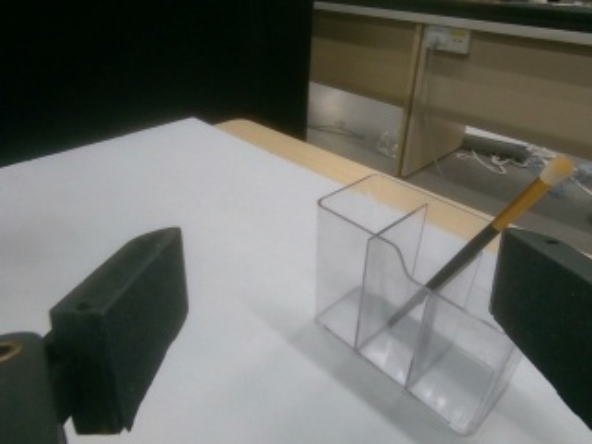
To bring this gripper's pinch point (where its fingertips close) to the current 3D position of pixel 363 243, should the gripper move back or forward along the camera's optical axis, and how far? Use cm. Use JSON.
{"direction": "forward", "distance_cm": 11.5}

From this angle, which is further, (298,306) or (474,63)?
(474,63)

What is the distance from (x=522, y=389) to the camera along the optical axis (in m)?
0.250

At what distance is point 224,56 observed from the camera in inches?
54.36

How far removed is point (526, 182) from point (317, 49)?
3.805 feet

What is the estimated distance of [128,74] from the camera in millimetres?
1120

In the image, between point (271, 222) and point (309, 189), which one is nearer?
point (271, 222)

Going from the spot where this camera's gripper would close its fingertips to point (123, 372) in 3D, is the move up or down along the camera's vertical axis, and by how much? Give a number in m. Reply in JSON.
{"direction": "down", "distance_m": 0.018}

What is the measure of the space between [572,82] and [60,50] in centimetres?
147.5

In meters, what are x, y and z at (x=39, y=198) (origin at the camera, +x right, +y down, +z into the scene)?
(-0.283, -0.026, 0.446)

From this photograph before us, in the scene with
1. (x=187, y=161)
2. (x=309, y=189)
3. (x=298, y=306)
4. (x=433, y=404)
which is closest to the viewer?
(x=433, y=404)

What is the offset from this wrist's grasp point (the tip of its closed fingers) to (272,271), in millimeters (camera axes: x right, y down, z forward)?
(-31, 36, 237)

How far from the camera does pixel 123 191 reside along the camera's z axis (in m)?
0.461

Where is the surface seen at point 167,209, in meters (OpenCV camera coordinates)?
(-0.136, -0.013, 0.430)

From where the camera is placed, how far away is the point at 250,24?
56.09 inches

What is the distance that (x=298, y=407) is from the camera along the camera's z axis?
243 millimetres

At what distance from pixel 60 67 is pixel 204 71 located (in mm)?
460

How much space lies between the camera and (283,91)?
1.502 m

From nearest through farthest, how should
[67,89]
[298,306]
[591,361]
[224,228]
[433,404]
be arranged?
[591,361], [433,404], [298,306], [224,228], [67,89]

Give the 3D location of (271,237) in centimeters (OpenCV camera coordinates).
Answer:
(-2.4, 1.5, 38.9)

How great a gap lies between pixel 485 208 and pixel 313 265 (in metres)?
1.511

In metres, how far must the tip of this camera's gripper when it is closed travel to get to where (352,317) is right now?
0.163

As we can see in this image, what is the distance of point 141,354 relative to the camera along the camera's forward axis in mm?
72

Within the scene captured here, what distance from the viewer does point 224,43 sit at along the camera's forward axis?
4.468ft

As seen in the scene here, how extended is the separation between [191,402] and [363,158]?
187.6cm

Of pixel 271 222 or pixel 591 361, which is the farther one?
pixel 271 222

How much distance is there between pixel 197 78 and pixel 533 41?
3.617 ft
